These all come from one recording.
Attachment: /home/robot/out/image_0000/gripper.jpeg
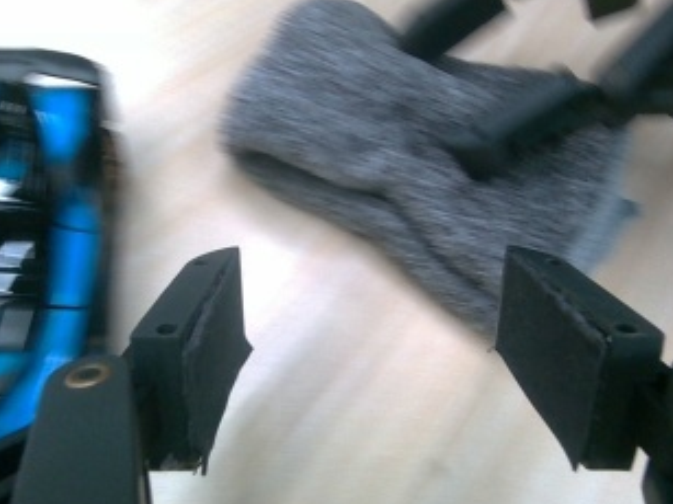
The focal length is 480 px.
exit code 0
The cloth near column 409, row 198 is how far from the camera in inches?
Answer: approximately 6.2 in
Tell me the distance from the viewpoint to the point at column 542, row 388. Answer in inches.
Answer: approximately 3.2 in
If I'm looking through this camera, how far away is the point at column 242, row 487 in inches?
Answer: approximately 5.2 in
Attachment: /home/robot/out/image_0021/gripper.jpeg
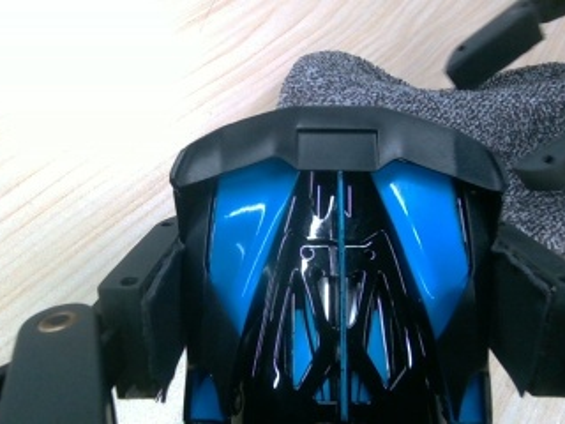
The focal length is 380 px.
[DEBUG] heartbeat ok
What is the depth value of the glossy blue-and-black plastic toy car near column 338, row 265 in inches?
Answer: approximately 2.9 in
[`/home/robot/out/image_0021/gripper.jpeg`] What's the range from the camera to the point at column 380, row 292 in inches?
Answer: approximately 2.9 in
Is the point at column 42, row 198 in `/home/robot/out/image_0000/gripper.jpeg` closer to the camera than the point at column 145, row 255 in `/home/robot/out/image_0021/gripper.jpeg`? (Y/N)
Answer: N
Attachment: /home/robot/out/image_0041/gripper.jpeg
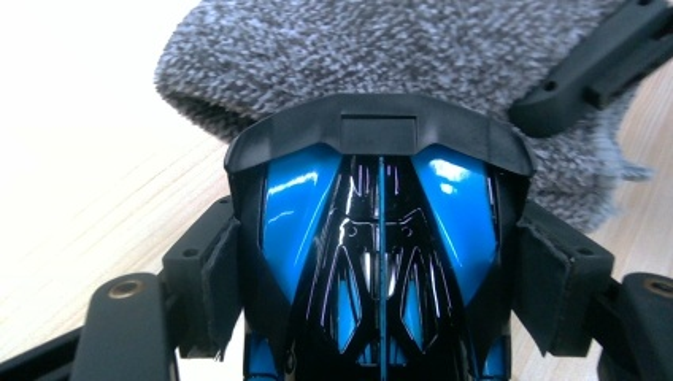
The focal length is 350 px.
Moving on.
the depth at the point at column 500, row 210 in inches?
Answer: approximately 3.0 in
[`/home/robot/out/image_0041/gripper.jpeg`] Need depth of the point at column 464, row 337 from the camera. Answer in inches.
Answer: approximately 3.0 in
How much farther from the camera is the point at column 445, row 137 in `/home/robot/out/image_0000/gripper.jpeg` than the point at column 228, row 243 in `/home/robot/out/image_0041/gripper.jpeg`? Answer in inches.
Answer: 3.6 in
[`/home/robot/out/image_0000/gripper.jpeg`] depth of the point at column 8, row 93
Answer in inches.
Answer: approximately 5.7 in
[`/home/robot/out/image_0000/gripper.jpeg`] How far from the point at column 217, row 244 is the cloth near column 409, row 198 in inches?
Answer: approximately 2.7 in
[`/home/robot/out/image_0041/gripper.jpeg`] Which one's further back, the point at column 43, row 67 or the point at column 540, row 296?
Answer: the point at column 43, row 67
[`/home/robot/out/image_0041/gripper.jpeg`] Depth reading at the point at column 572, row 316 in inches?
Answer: approximately 2.4 in
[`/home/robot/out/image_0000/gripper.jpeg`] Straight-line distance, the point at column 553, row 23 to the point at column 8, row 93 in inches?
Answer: approximately 10.6 in
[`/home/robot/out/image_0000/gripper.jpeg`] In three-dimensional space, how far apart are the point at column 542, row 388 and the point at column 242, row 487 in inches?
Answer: approximately 3.6 in
